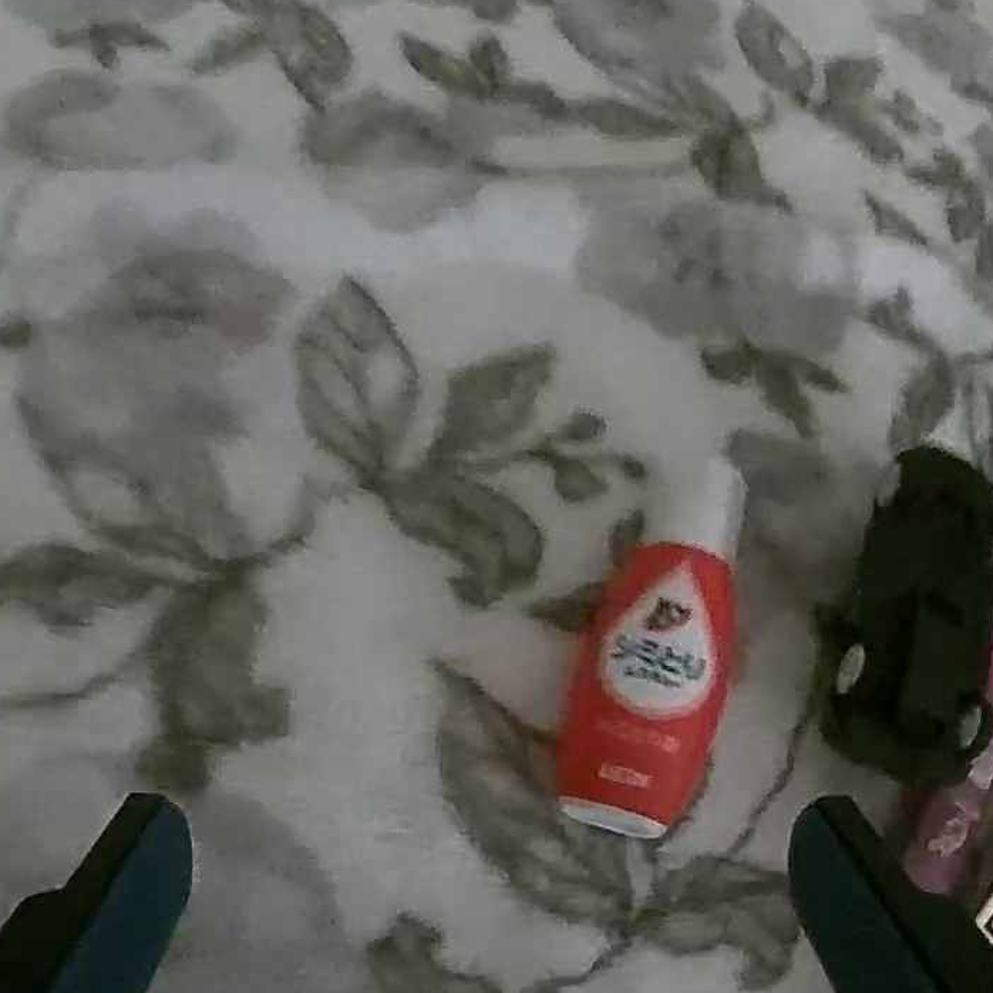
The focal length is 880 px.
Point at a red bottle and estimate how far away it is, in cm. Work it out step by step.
Pixel: (657, 646)
Endpoints: (589, 626), (730, 661)
Apparent size = sqrt((730 - 589)^2 + (661 - 626)^2) = 145 px
Actual size ≈ 2.7 cm
Distance from the camera = focal length * actual size / apparent size = 880 * 2.7 / 145 = 16.4 cm
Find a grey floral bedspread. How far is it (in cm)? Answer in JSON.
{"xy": [120, 279], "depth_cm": 17.8}
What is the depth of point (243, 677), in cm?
15.9
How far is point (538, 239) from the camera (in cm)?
18.8
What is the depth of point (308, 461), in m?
0.173
